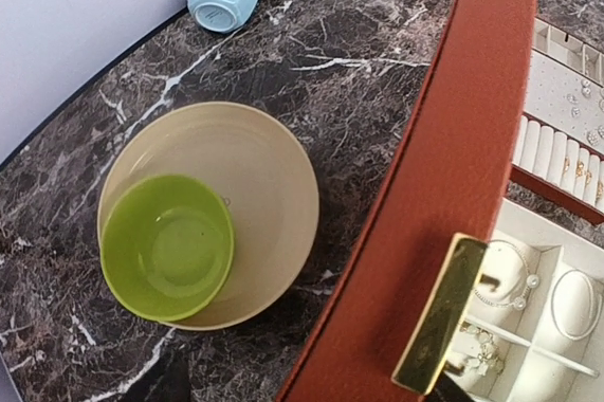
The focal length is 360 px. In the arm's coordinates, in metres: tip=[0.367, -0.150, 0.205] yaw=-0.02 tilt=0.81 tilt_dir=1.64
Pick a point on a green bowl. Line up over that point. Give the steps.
Green bowl: at (167, 252)
Going straight down, the gripper lands at: (292, 369)
Error right in the image ≈ -0.121 m
Error up in the image ≈ 0.069 m
Image right, in the arm's axes = (cos(yaw), sin(yaw)) = (cos(-0.02), sin(-0.02)) = (1.000, -0.020)
Image up, in the arm's axes = (-sin(yaw), cos(yaw)) = (0.020, 1.000)
Move = error right × image right + error up × image up = -0.121 × (1.000, -0.020) + 0.069 × (0.020, 1.000) = (-0.120, 0.071) m
New position = tip + move = (0.367, -0.150) + (-0.120, 0.071) = (0.247, -0.079) m
Distance to move = √((-0.120)² + 0.071²) = 0.139 m
Already lined up (within 0.02 m)? 0.139 ≥ 0.02, so no
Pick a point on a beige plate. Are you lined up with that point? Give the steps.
Beige plate: at (225, 144)
Going straight down, the gripper lands at: (292, 369)
Error right in the image ≈ -0.075 m
Error up in the image ≈ 0.168 m
Image right, in the arm's axes = (cos(yaw), sin(yaw)) = (cos(-0.02), sin(-0.02)) = (1.000, -0.020)
Image up, in the arm's axes = (-sin(yaw), cos(yaw)) = (0.020, 1.000)
Move = error right × image right + error up × image up = -0.075 × (1.000, -0.020) + 0.168 × (0.020, 1.000) = (-0.072, 0.170) m
New position = tip + move = (0.367, -0.150) + (-0.072, 0.170) = (0.295, 0.020) m
Distance to move = √((-0.072)² + 0.170²) = 0.185 m
Lined up (within 0.02 m)? 0.185 ≥ 0.02, so no
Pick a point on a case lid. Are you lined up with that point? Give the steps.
Case lid: at (444, 186)
Going straight down, the gripper lands at: (292, 369)
Error right in the image ≈ 0.038 m
Error up in the image ≈ 0.042 m
Image right, in the arm's axes = (cos(yaw), sin(yaw)) = (cos(-0.02), sin(-0.02)) = (1.000, -0.020)
Image up, in the arm's axes = (-sin(yaw), cos(yaw)) = (0.020, 1.000)
Move = error right × image right + error up × image up = 0.038 × (1.000, -0.020) + 0.042 × (0.020, 1.000) = (0.039, 0.041) m
New position = tip + move = (0.367, -0.150) + (0.039, 0.041) = (0.406, -0.109) m
Distance to move = √(0.039² + 0.041²) = 0.057 m
Lined up (within 0.02 m)? 0.057 ≥ 0.02, so no
